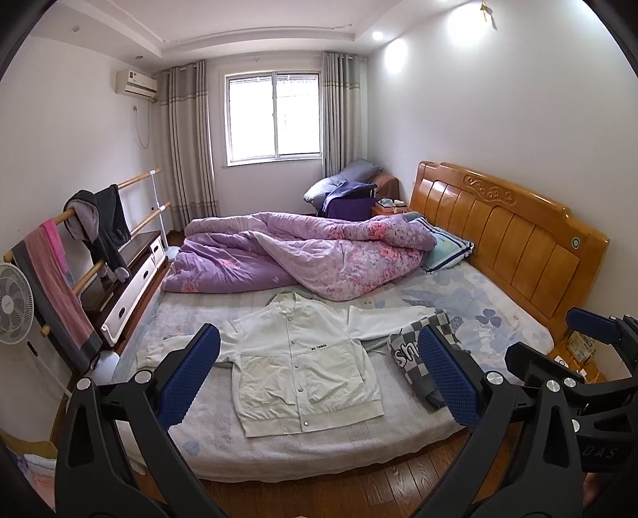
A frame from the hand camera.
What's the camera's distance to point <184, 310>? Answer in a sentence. In this image, the depth of point <184, 310> is roughly 1.094 m.
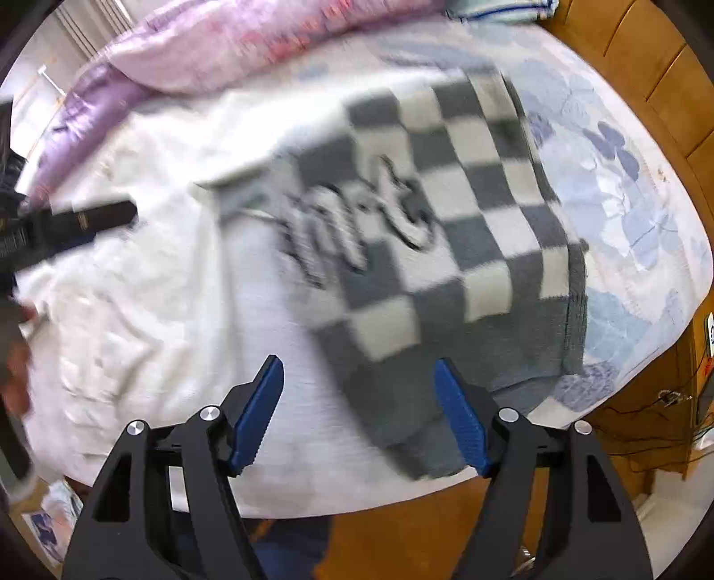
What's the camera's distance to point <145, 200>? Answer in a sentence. In this image, the depth of point <145, 200> is roughly 0.339 m.
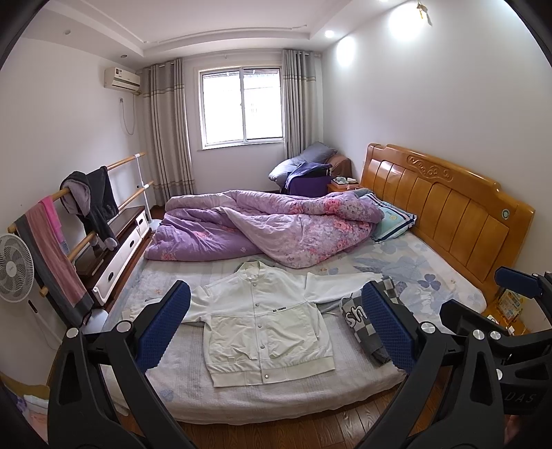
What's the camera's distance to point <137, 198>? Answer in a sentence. In this image, the depth of point <137, 198> is roughly 2.572 m.
